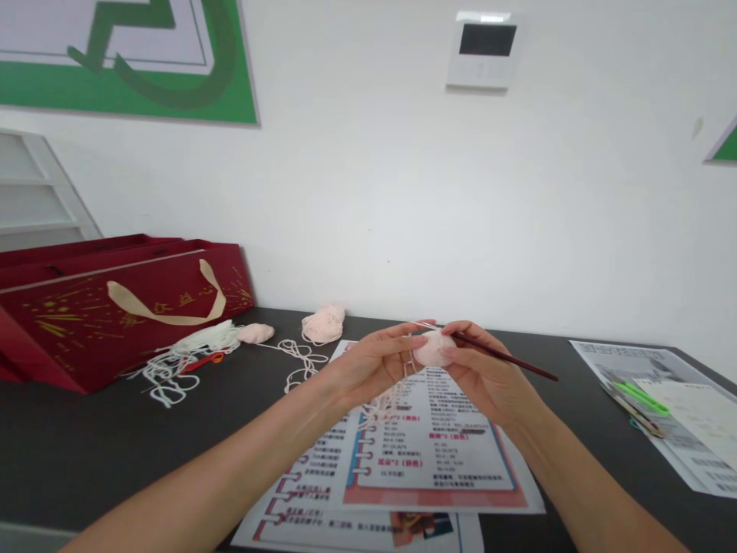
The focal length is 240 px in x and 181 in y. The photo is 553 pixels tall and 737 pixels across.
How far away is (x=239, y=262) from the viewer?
55.8 centimetres

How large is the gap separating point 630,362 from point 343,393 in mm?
599

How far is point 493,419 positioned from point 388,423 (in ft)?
0.541

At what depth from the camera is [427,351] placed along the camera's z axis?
0.220m

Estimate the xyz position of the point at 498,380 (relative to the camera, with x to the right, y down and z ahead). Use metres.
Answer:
(0.107, 0.114, 0.181)

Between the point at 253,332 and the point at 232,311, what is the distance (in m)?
0.156

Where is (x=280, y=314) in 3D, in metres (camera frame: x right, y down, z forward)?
(-0.255, 0.153, 0.756)

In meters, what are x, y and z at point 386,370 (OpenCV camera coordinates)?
(0.020, 0.131, 0.249)

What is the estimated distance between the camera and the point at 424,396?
0.350 meters

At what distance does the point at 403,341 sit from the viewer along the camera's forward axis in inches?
8.87

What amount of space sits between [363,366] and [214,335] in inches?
15.29

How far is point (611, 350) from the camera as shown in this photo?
1.463 feet

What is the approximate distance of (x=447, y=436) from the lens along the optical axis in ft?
0.952

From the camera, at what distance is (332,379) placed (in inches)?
8.56

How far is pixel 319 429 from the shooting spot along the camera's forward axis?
21.3 centimetres

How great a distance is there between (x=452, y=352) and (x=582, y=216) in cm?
94.9

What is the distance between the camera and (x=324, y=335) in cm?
47.3
